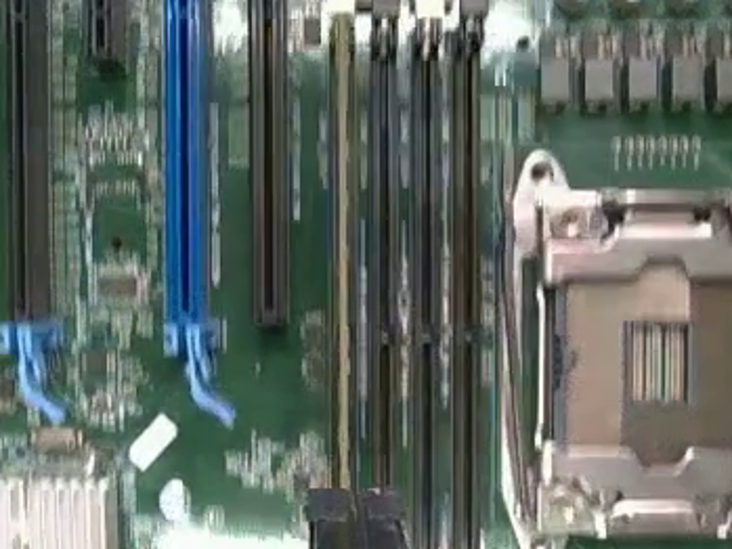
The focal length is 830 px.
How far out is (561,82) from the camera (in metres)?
0.20

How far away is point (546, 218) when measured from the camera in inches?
8.10

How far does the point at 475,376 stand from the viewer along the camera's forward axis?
20.9 centimetres

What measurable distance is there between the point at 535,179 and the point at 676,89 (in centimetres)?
3.9

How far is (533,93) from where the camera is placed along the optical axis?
0.682ft

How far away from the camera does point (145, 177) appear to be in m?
0.21

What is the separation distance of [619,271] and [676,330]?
2.1 cm

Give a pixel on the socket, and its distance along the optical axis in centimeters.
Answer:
(663,348), 20.9 centimeters

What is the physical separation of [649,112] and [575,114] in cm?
1.8

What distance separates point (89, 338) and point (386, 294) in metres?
0.08

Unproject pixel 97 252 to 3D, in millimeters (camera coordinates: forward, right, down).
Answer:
(208, -69, -6)

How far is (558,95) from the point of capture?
0.20m

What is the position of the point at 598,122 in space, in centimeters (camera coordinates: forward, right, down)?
(20.8, 5.8, -3.8)

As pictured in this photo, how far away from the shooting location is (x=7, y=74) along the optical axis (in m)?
0.20

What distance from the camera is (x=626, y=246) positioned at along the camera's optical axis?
0.20 metres
